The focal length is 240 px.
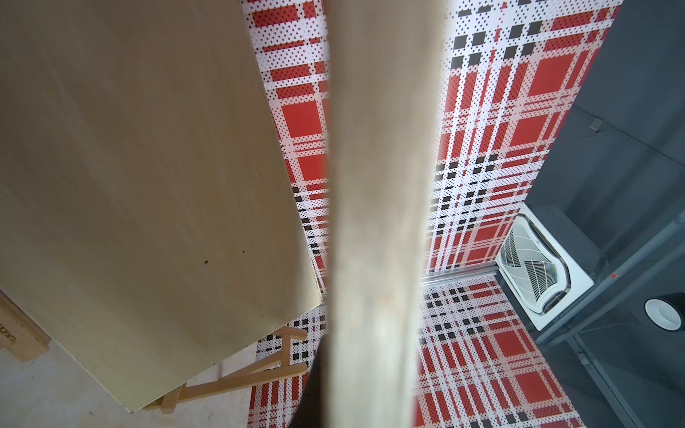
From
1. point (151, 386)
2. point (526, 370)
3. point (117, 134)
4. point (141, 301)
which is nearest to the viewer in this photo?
point (117, 134)

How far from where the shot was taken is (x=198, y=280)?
0.32 m

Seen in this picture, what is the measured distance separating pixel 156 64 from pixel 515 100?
0.62 m

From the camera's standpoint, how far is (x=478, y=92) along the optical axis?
49.1 cm

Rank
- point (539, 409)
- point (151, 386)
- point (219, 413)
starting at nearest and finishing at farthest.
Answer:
point (151, 386), point (219, 413), point (539, 409)

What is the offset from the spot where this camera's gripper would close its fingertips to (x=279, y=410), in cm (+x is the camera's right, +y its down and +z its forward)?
(-20.9, 53.4, 66.0)

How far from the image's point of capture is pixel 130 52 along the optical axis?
222mm

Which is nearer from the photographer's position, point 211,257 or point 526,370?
point 211,257

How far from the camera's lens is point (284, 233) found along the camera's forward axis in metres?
0.36

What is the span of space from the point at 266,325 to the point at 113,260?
0.719 ft

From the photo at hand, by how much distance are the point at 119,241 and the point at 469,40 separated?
58.4cm

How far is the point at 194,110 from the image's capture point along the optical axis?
0.850 ft

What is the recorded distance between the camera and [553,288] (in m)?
2.15

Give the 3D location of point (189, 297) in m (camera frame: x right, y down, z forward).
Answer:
(-0.209, 0.108, 0.320)

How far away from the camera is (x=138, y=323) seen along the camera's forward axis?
0.30m

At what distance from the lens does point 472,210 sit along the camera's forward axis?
0.74m

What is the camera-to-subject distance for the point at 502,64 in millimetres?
458

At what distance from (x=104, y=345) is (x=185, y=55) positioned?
0.33 metres

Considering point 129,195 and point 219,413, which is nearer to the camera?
point 129,195

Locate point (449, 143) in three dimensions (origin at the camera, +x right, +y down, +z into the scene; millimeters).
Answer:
(242, -150, 565)

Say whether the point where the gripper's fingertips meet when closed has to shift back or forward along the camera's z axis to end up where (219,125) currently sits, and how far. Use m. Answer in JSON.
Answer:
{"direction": "forward", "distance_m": 0.179}

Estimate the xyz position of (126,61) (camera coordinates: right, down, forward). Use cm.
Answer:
(-20.4, -13.0, 22.3)

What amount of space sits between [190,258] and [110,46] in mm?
214

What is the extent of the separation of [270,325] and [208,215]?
20.5 cm

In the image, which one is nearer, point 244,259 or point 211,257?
point 211,257

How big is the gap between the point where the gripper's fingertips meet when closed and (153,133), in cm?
28.1

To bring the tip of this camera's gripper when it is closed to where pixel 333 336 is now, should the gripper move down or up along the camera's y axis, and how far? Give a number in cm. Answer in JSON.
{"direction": "up", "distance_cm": 2.6}
